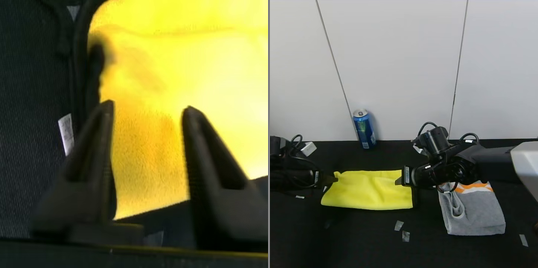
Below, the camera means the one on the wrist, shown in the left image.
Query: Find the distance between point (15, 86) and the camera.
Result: Estimated at 14.1 centimeters.
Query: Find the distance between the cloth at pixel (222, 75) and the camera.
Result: Estimated at 18.8 centimeters.
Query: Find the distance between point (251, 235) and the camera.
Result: Estimated at 7.4 centimeters.
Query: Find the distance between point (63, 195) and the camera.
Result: Estimated at 8.1 centimeters.
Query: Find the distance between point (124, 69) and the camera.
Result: Estimated at 16.5 centimeters.
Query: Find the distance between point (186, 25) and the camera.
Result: Estimated at 18.4 centimeters.
